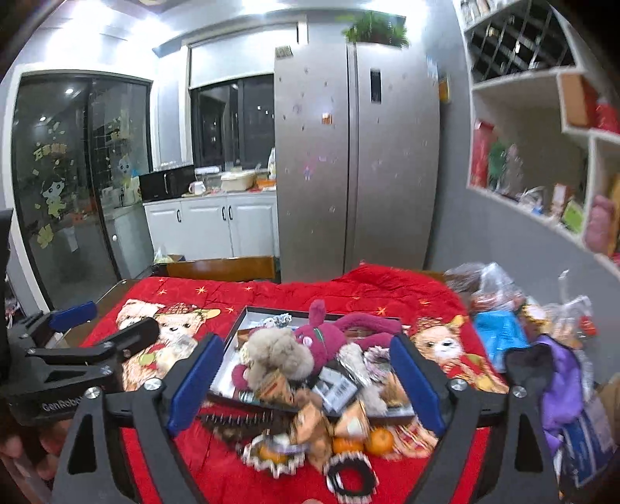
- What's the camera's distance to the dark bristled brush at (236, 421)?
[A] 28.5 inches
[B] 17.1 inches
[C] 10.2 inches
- [C]
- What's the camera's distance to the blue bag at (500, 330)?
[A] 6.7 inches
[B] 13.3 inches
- [B]
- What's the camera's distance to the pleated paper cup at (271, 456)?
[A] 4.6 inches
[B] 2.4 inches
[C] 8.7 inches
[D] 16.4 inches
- [C]
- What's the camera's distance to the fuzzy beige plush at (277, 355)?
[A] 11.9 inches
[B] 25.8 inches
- [A]
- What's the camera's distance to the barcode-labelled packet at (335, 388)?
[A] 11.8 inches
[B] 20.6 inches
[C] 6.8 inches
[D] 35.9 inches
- [A]
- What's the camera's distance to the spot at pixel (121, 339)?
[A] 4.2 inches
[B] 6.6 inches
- [A]
